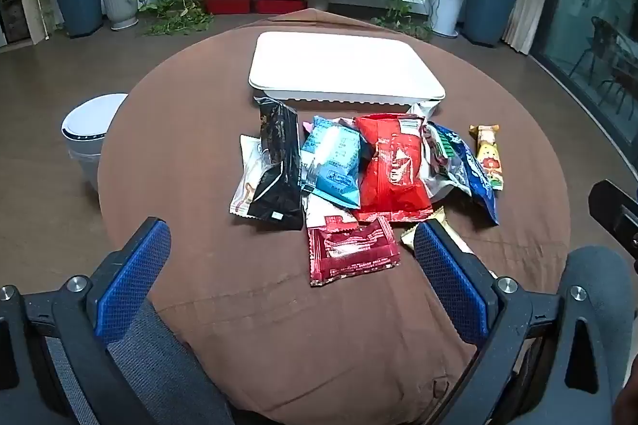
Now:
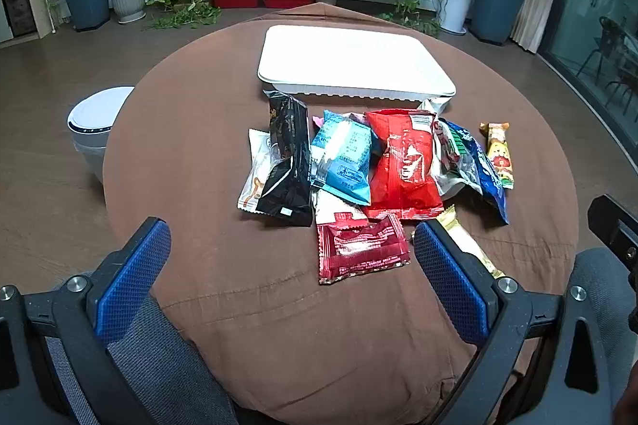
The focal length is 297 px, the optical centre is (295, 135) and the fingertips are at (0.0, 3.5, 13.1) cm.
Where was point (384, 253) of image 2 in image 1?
[374, 255]
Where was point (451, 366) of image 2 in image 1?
[443, 365]
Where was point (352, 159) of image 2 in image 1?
[341, 163]
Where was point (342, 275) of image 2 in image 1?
[332, 277]
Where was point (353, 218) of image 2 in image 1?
[343, 221]
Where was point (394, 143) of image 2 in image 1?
[382, 147]
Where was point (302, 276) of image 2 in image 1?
[294, 279]
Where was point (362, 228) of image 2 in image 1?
[352, 230]
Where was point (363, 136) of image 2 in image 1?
[352, 141]
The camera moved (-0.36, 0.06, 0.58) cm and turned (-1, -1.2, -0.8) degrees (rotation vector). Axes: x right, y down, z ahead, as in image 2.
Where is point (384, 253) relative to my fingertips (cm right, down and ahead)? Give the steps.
Match in image 1: (374, 255)
Lens distortion: too large to triangulate
Estimated depth ~ 23.4 cm
Right of the camera ~ 7.7 cm
Down from the camera ~ 10.3 cm
Offset = (right, down, depth) - fingertips = (7.7, 10.3, 23.4) - (0.0, 3.5, 13.1) = (7.7, 6.8, 10.3) cm
Between the fingers? no
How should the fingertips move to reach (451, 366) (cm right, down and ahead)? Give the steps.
Match in image 1: (443, 365)
Lens distortion: too large to triangulate
Estimated depth ~ 16.2 cm
Right of the camera ~ 12.9 cm
Down from the camera ~ 19.2 cm
Offset = (right, down, depth) - fingertips = (12.9, 19.2, 16.2) - (0.0, 3.5, 13.1) = (12.9, 15.7, 3.1) cm
Between the fingers? no
